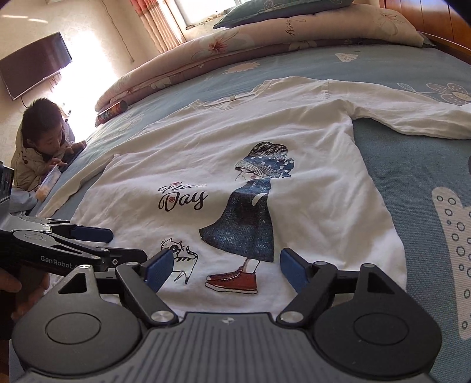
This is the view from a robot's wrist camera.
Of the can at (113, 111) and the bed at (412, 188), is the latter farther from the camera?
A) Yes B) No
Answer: B) No
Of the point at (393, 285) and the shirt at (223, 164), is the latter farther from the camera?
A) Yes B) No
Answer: A) Yes
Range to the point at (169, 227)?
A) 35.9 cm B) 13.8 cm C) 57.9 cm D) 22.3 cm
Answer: D) 22.3 cm
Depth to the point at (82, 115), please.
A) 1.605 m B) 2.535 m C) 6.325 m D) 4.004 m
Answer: A) 1.605 m
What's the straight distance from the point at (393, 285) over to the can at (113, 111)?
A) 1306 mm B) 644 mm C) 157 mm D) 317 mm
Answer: A) 1306 mm
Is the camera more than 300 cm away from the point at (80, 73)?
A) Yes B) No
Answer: B) No
